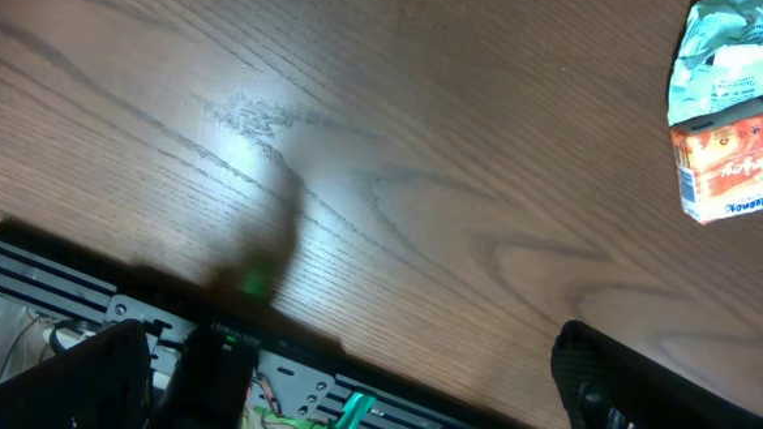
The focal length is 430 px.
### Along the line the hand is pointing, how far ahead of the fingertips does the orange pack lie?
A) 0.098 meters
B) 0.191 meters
B)

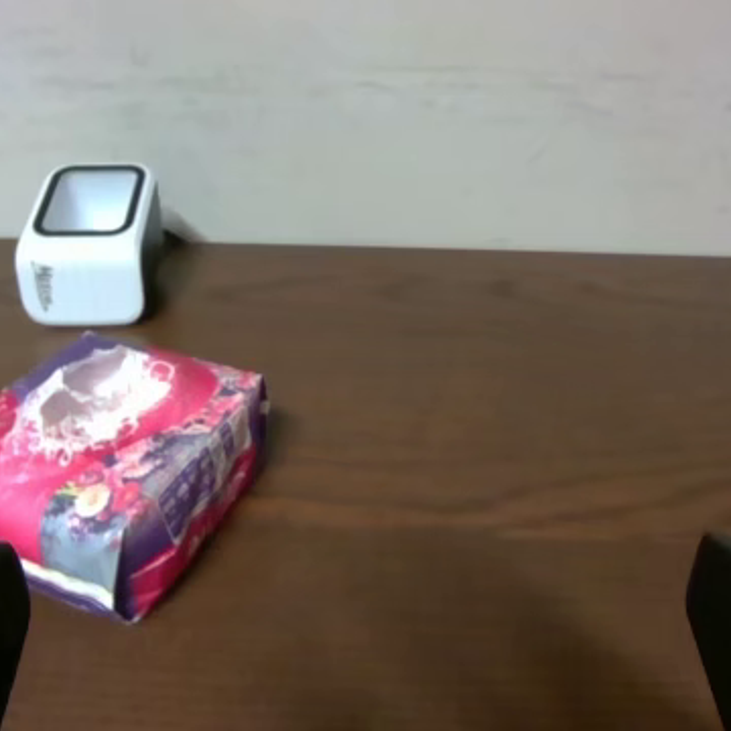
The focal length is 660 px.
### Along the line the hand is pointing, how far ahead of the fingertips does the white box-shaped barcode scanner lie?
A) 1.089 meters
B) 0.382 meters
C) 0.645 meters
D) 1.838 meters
B)

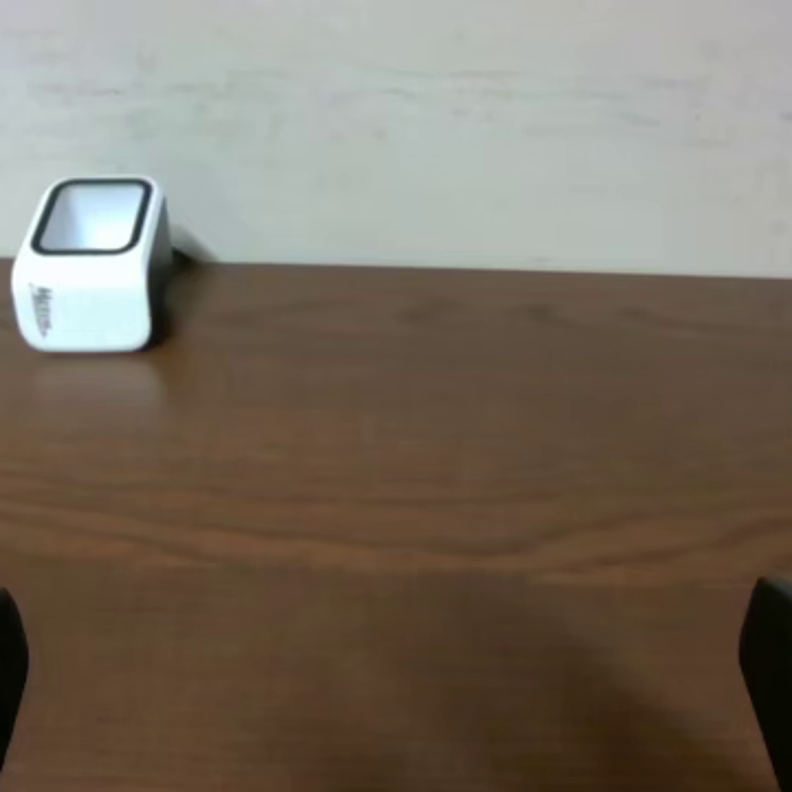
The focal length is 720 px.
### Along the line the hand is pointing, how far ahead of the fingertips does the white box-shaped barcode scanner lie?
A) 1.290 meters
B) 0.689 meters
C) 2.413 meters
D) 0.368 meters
D)

